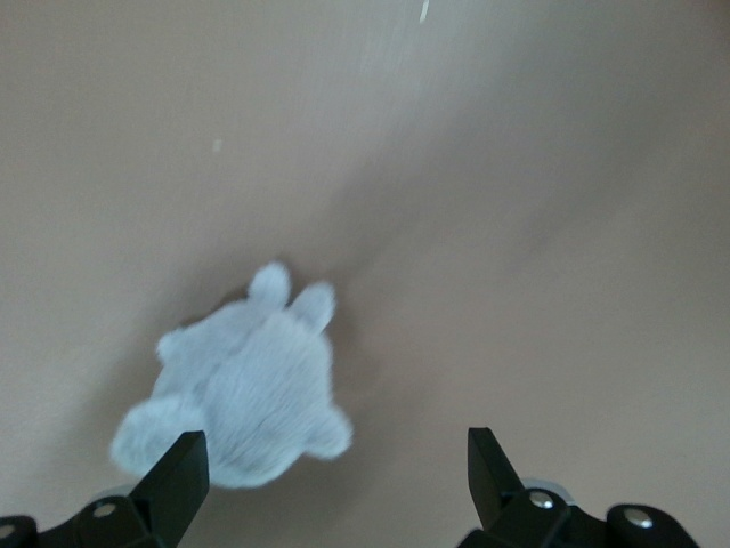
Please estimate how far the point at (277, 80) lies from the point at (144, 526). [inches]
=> 8.4 inches
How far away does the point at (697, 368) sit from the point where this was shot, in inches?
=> 11.5 inches
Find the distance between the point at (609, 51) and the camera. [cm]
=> 24.8 centimeters
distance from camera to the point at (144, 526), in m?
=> 0.097 meters
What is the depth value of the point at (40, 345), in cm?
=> 25.0 centimeters
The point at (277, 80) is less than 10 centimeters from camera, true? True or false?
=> false
